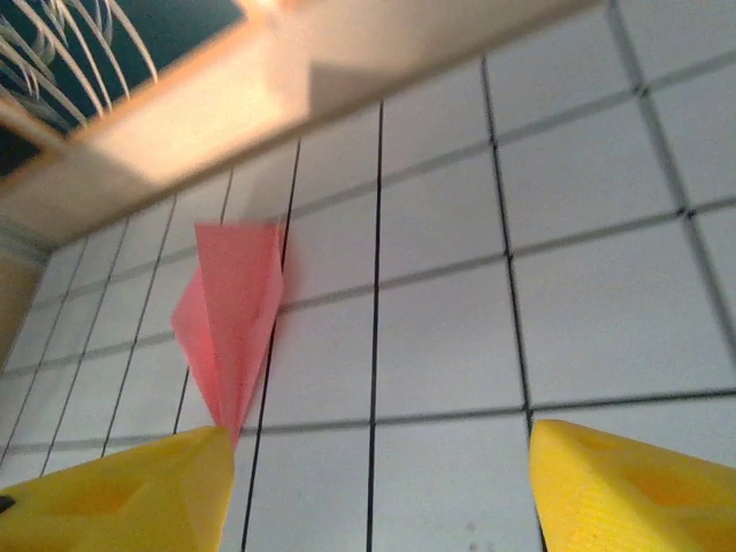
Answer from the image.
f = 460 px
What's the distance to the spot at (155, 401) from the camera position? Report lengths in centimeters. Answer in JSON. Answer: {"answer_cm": 42.4}
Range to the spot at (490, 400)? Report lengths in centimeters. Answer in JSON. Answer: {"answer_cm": 26.4}
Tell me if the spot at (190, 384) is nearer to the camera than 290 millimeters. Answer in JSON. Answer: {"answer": false}
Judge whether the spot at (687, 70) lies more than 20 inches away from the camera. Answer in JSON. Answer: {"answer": false}
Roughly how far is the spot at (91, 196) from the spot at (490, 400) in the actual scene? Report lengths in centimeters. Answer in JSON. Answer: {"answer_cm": 62.7}
